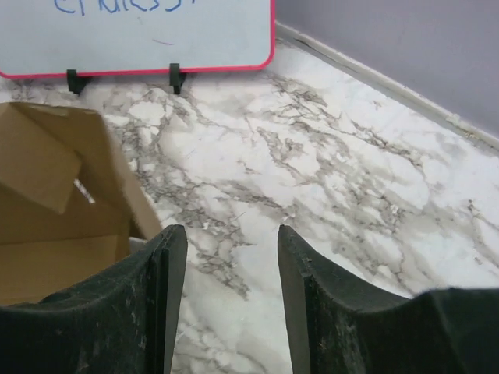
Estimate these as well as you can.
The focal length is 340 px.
<question>If the gripper slid straight sideways into the black clip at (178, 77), which side of the black clip, as the camera sees it, would not take the hit, right or left?</question>
<answer>left</answer>
<question>If the gripper moved sideways into the black clip, which side of the gripper, right or left, would trail behind the contact, as the camera sees it?</question>
<answer>right</answer>
<question>In an unaltered print of this photo, which half, left or right, should you tell a friend to check for the part of the cardboard at (55, 235)?</question>
<answer>left</answer>
